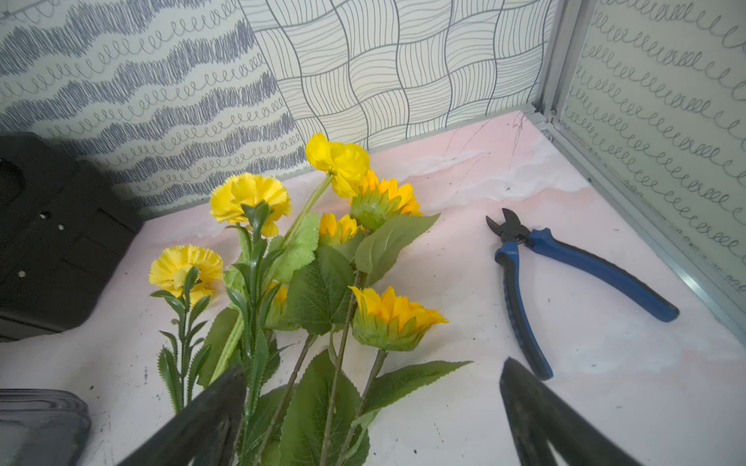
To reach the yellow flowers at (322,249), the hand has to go left.
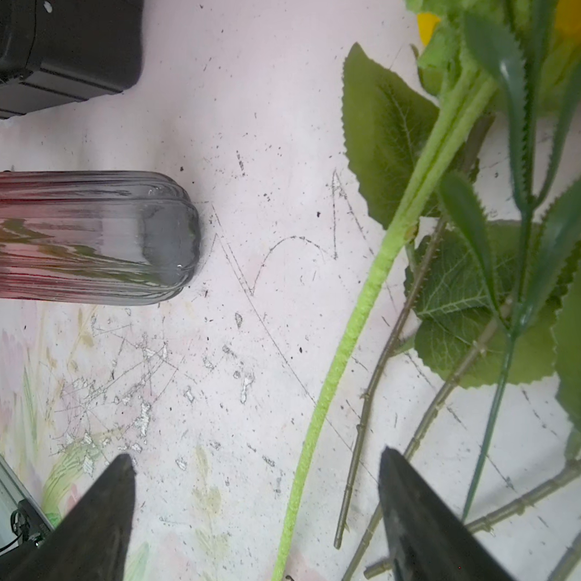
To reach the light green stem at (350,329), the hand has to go right.
